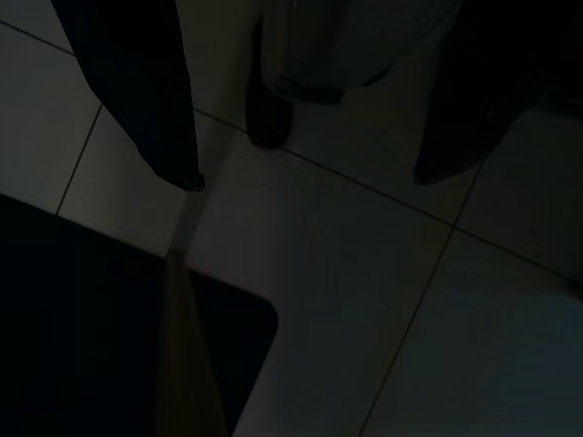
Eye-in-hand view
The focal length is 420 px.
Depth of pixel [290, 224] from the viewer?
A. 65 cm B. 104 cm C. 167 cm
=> A
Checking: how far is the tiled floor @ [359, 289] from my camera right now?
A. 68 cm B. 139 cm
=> A
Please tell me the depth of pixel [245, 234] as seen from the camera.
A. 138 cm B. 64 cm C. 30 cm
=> B
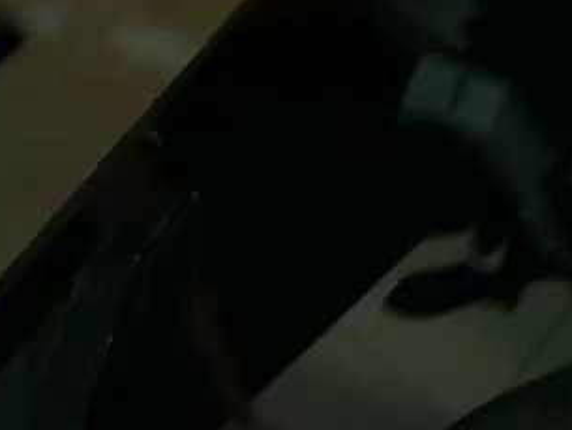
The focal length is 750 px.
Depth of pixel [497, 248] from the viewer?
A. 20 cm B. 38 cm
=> B
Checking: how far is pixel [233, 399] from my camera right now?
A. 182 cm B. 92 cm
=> B
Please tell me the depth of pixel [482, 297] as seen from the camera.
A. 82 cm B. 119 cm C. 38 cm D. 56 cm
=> C
